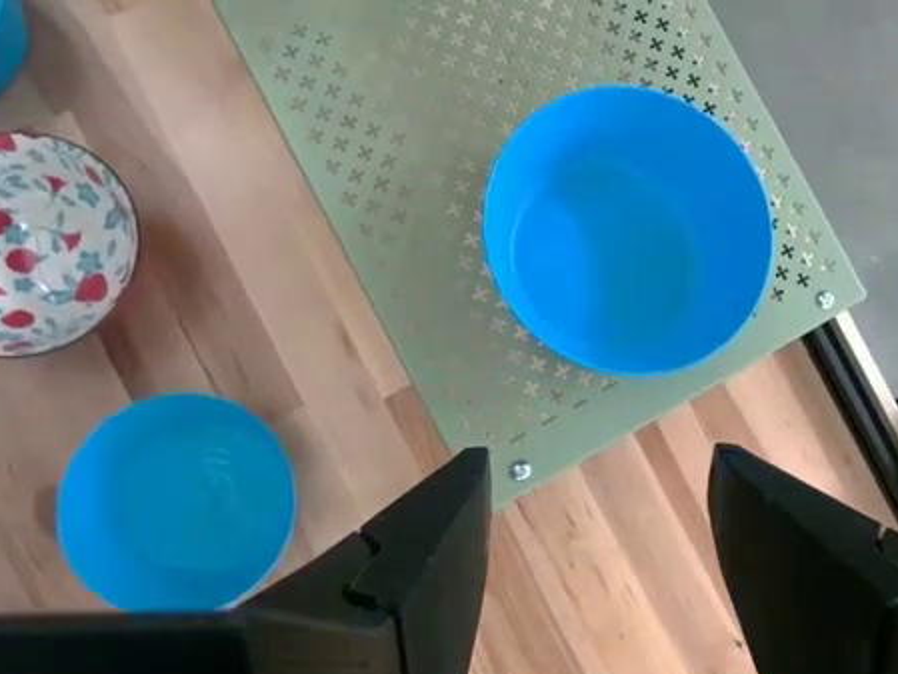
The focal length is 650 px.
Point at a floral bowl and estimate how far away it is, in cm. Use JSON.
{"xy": [17, 223], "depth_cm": 37.3}
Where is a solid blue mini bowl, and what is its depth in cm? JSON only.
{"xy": [177, 493], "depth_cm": 37.9}
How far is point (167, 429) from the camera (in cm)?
36.7
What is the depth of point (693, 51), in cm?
32.1
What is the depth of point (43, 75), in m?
0.399
